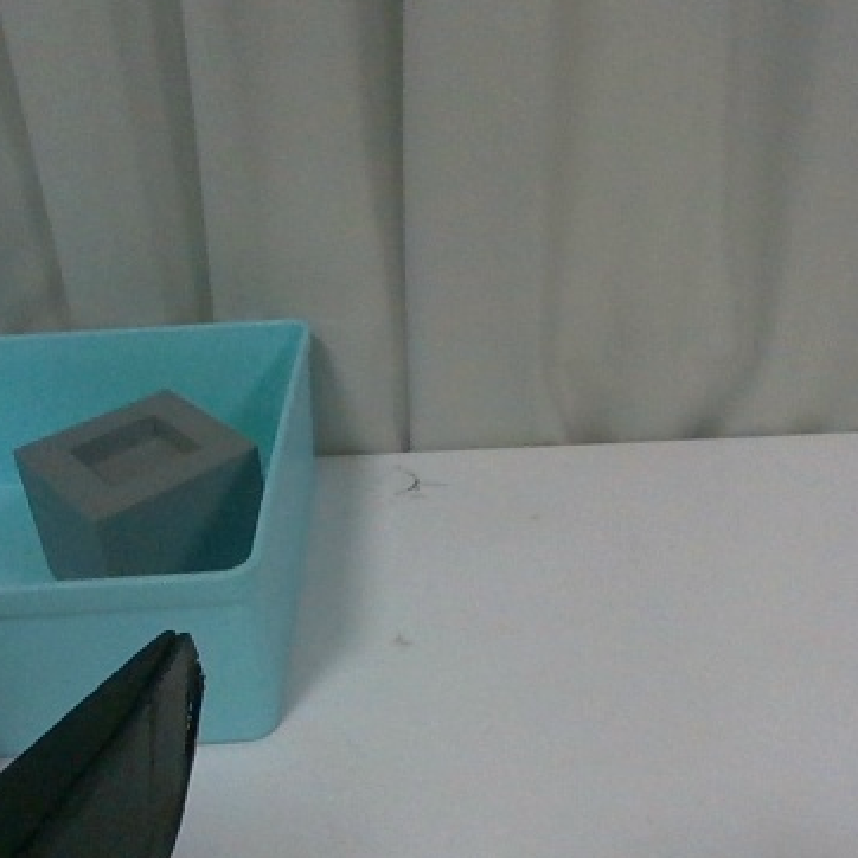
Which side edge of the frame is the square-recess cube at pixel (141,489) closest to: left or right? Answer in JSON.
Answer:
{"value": "left"}
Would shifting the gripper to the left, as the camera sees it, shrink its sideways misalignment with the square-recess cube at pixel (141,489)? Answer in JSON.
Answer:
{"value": "yes"}
